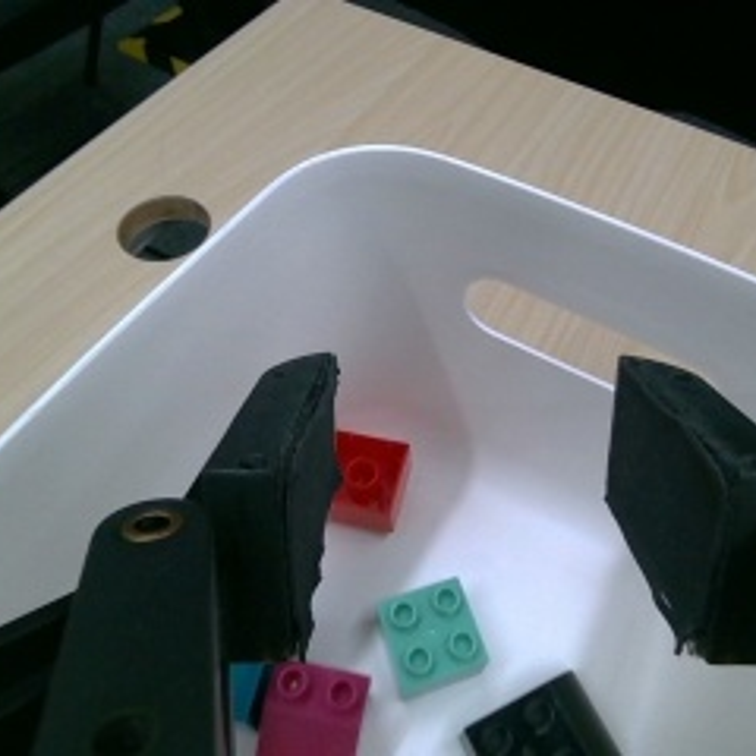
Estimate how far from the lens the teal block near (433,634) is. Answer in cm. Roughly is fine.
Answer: about 24 centimetres
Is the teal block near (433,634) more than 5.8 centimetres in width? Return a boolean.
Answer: false
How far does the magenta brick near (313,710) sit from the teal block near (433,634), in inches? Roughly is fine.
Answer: about 2 inches
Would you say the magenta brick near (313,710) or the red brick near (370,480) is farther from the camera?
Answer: the red brick
